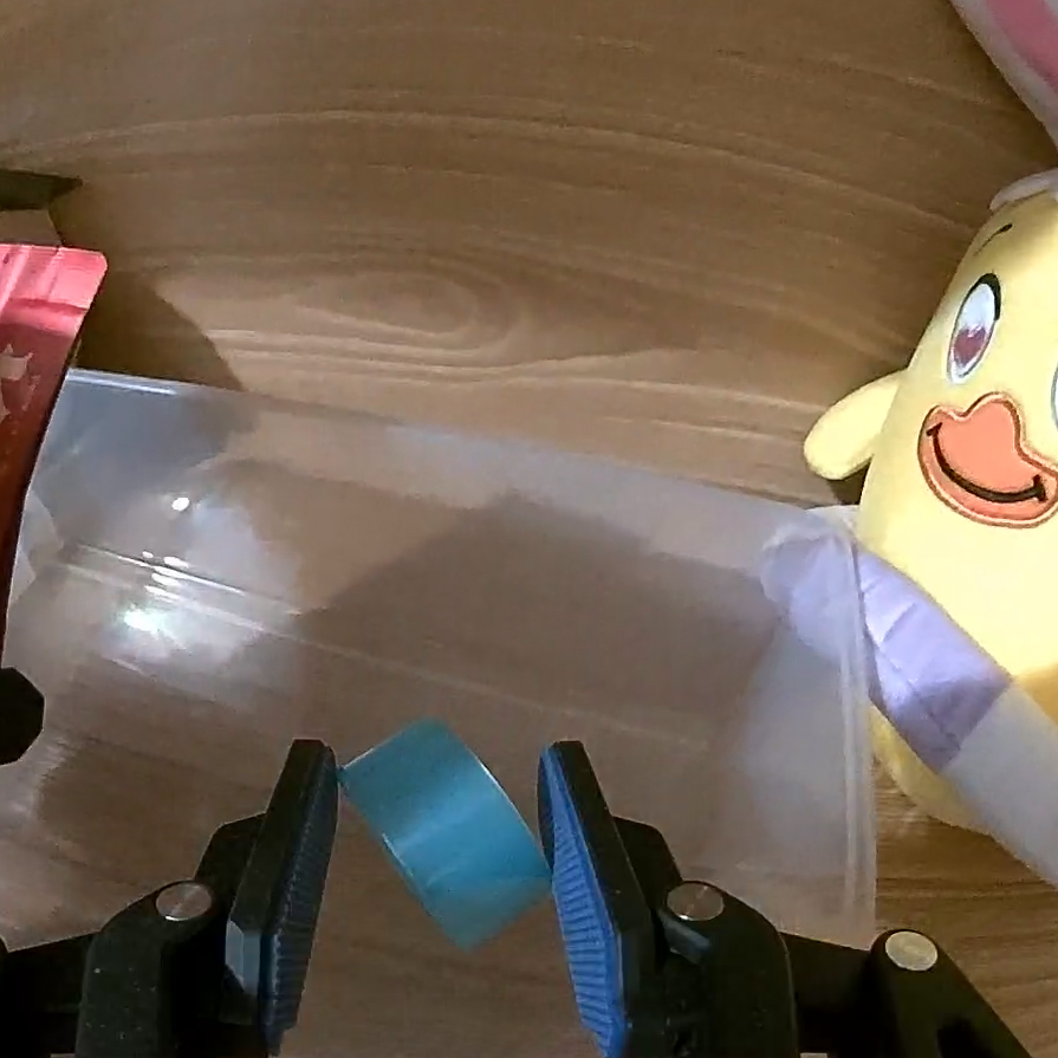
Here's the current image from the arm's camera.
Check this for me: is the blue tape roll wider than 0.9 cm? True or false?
True.

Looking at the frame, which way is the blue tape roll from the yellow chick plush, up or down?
Down.

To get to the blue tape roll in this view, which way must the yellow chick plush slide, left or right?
Left.

